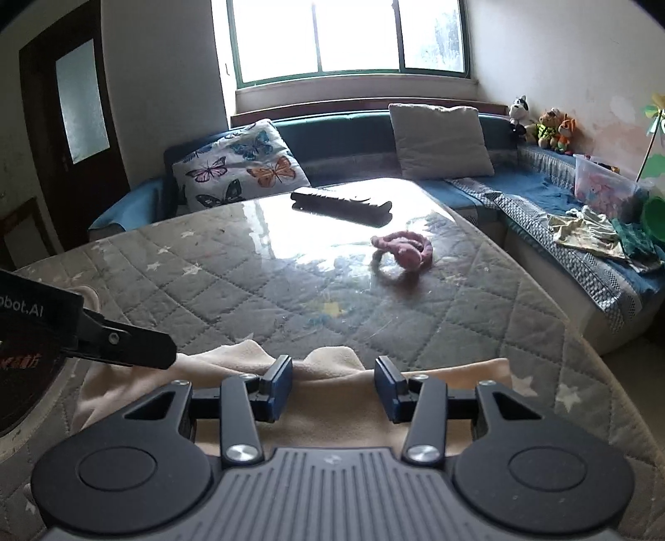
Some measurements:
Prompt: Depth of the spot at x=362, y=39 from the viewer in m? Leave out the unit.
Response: 1.97

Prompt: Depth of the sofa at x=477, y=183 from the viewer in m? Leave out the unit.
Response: 1.48

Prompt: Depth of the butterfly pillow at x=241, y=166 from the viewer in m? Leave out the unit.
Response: 1.40

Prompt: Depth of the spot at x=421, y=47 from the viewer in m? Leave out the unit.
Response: 2.03

